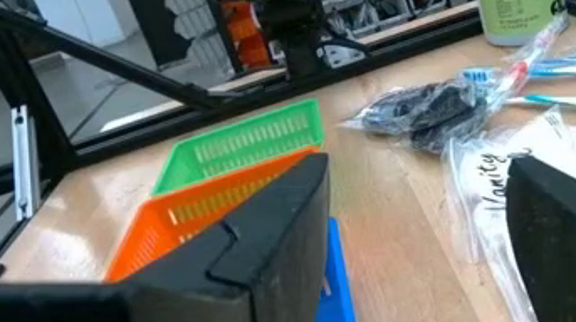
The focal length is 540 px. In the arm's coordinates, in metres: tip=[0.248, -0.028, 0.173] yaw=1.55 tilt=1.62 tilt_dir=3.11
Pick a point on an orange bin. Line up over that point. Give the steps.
Orange bin: at (178, 213)
Going straight down, the gripper lands: below the picture
Error right in the picture: about -0.205 m
Error up in the picture: about 0.282 m
Picture right, in the arm's axes = (cos(yaw), sin(yaw)) = (cos(1.55), sin(1.55)) = (0.021, 1.000)
Picture up, in the arm's axes = (-sin(yaw), cos(yaw)) = (-1.000, 0.021)
Move = error right * picture right + error up * picture up = -0.205 * (0.021, 1.000) + 0.282 * (-1.000, 0.021) = (-0.286, -0.199) m
New position = tip + move = (0.248, -0.028) + (-0.286, -0.199) = (-0.038, -0.227) m
Length of the move = sqrt((-0.286)^2 + (-0.199)^2) = 0.348 m
Lined up to begin with (within 0.02 m)? 0.348 >= 0.02, so no
